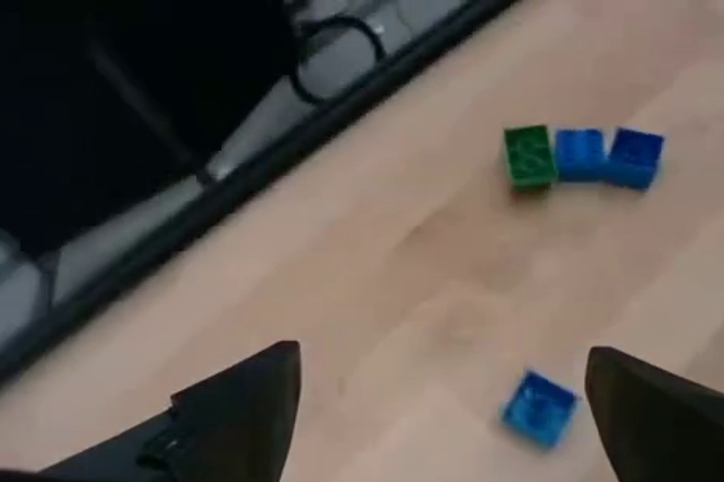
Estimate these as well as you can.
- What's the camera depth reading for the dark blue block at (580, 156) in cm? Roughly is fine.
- approximately 35 centimeters
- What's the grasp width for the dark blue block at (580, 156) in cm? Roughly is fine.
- approximately 3 centimeters
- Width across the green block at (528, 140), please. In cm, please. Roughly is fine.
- approximately 3 centimeters
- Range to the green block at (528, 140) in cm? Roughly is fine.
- approximately 36 centimeters
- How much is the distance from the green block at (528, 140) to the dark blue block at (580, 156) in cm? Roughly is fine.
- approximately 4 centimeters
